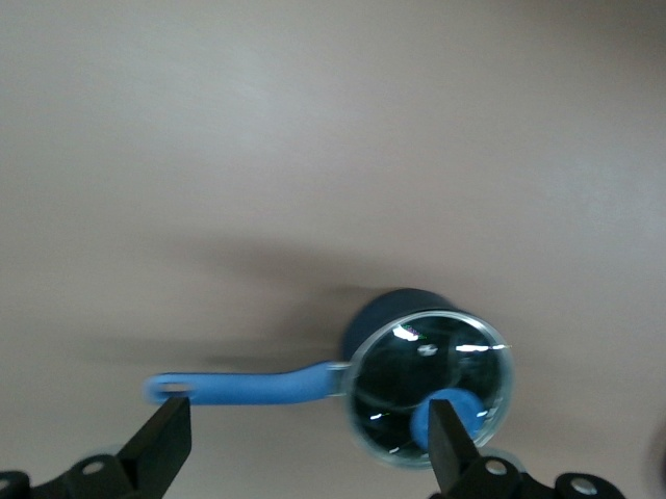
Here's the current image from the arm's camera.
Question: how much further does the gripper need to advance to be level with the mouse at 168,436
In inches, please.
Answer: not in this picture

Question: Where in the image do you see a handle, and how far from the camera (in inches)?
Answer: 240,387, 14.0 inches

